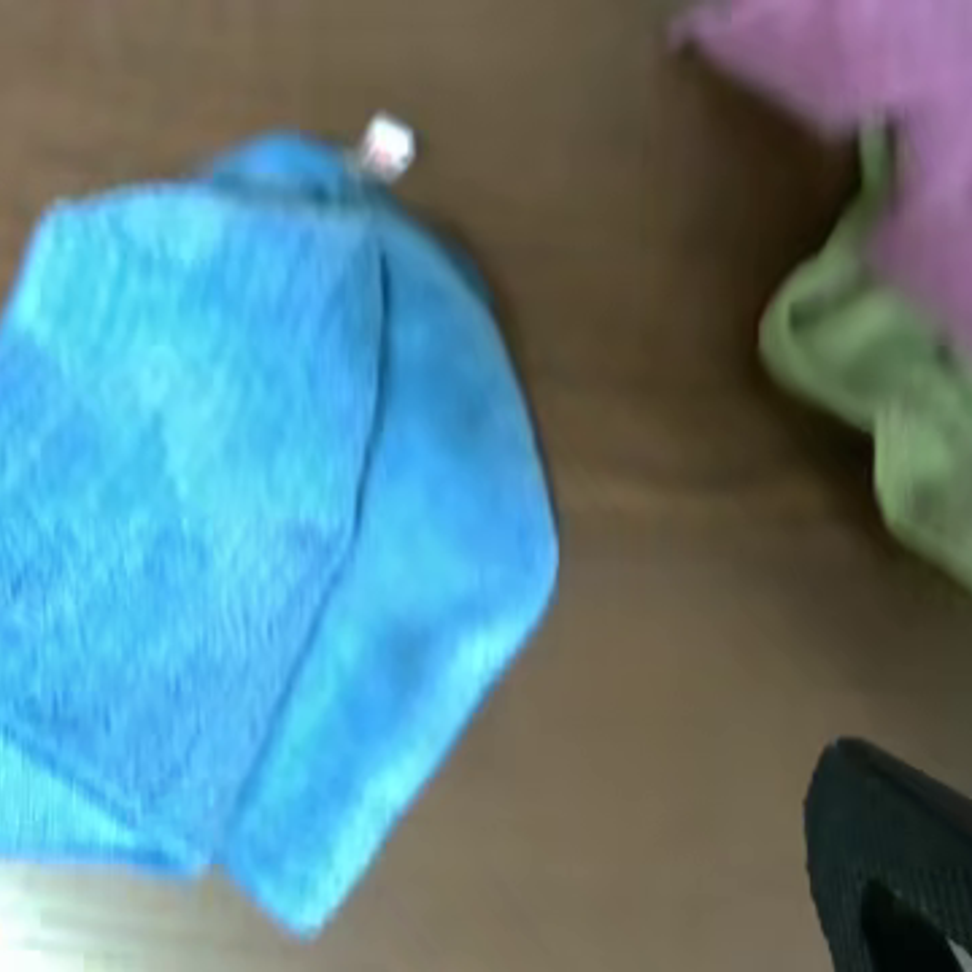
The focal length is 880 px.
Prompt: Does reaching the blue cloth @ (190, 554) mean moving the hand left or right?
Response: Left

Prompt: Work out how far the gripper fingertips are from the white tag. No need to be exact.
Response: Approx. 11 inches

